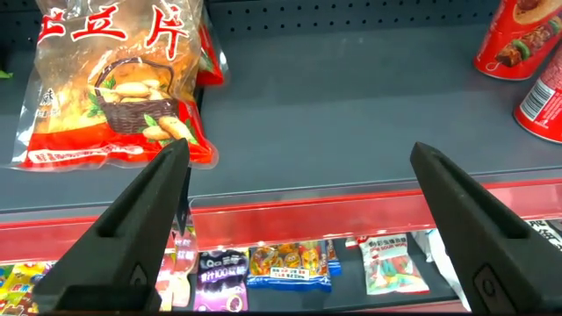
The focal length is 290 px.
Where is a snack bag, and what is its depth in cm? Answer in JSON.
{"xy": [110, 106], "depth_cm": 23.3}
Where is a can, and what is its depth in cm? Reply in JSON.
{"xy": [522, 38], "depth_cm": 30.0}
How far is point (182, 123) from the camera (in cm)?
24.3
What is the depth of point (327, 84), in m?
0.334
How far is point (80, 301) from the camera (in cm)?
6.1
